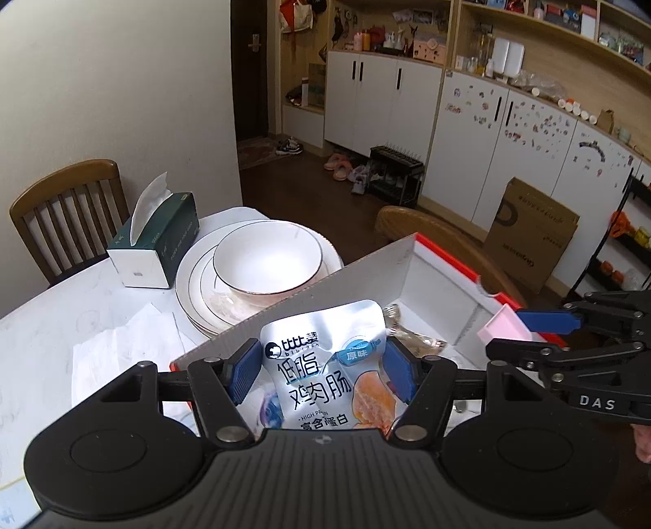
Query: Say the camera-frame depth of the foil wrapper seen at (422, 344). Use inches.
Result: 11.7
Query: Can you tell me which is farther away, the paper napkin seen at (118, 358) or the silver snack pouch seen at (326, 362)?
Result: paper napkin
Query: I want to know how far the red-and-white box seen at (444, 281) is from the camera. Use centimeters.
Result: 31.7
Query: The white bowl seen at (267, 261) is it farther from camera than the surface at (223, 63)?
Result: no
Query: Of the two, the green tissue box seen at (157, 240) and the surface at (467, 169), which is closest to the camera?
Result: green tissue box seen at (157, 240)
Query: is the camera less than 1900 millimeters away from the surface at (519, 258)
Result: yes
